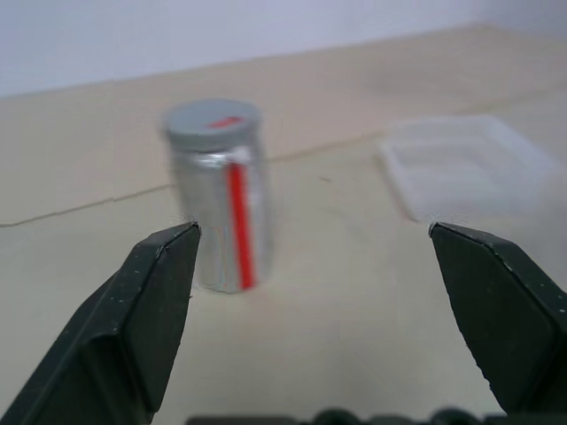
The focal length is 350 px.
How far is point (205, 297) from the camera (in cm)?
21.0
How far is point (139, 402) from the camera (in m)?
0.07
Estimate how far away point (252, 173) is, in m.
0.19
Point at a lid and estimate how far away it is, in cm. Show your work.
Pixel: (207, 124)
Edge pixels: (166, 125), (257, 125)
Span in pixels = 257 - 166 = 91 px
Real span ≈ 4.5 cm
Distance = focal length × real span / span in pixels = 350 × 4.5 / 91 = 17.3 cm
